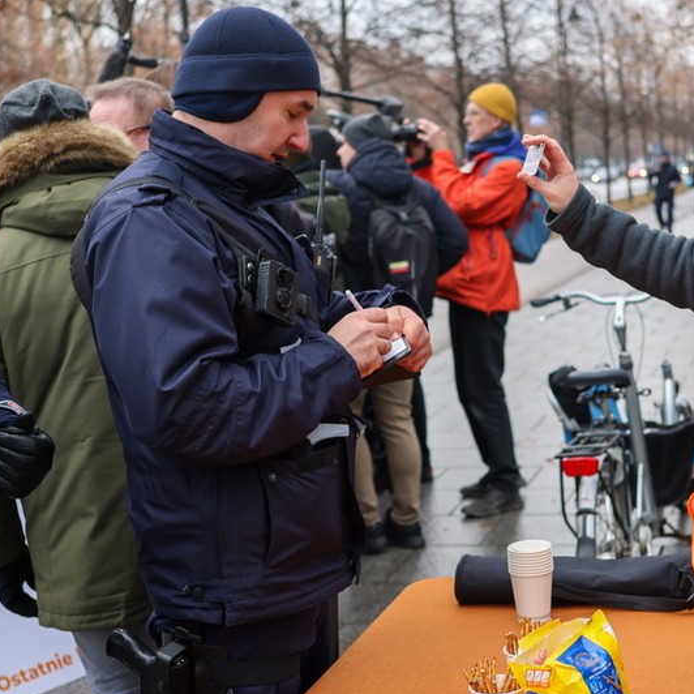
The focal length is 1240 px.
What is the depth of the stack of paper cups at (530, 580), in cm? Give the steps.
Edges: (530, 539), (530, 621)
Physical size ≈ 17.4 cm
Size in pixels = 621 − 539 = 82 px
Distance = focal length × physical size ÷ size in pixels = 1240 × 17.4 ÷ 82 = 263.1 cm
